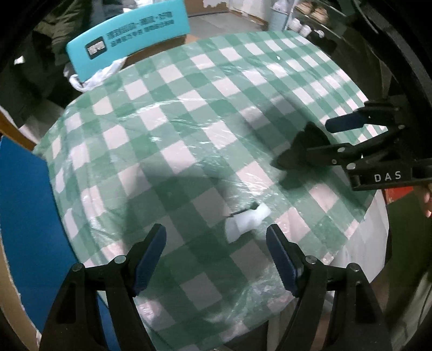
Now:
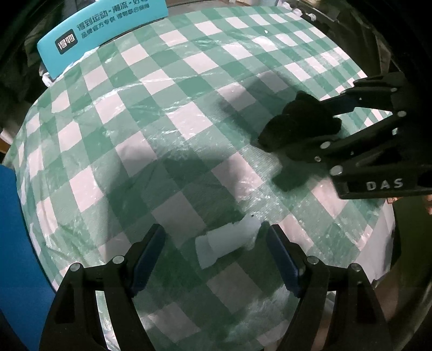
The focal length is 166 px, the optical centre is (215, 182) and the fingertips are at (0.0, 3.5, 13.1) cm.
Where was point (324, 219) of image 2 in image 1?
[318, 212]
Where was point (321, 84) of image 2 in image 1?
[322, 106]
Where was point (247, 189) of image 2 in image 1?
[261, 187]
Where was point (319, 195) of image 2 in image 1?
[315, 194]
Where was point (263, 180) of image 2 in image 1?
[273, 182]
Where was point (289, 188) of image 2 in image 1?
[292, 188]
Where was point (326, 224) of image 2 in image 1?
[320, 216]
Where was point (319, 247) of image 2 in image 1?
[314, 233]
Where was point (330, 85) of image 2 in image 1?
[330, 106]
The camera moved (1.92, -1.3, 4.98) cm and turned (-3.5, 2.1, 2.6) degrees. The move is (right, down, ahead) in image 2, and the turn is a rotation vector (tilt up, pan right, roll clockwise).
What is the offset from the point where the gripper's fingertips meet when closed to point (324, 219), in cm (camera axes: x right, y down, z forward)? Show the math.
Match in image 1: (318, 212)
Lens distortion: too large to triangulate
Depth by eye ~ 12.1 cm
Right of the camera ~ 9.7 cm
Down from the camera ~ 3.3 cm
From the fingertips = (right, down, depth) - fingertips = (9.7, 3.3, 12.1) - (0.0, 3.5, 13.1) = (9.7, -0.2, -1.0) cm
Is that point where the fingertips would close? no
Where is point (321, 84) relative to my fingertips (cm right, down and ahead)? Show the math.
Match in image 1: (322, 106)
Lens distortion: too large to triangulate
Depth by eye ~ 17.5 cm
Right of the camera ~ 15.8 cm
Down from the camera ~ -14.5 cm
From the fingertips = (right, down, depth) - fingertips = (15.8, -14.5, 17.5) - (0.0, 3.5, 13.1) = (15.8, -18.0, 4.4) cm
Is that point where the fingertips would close? no
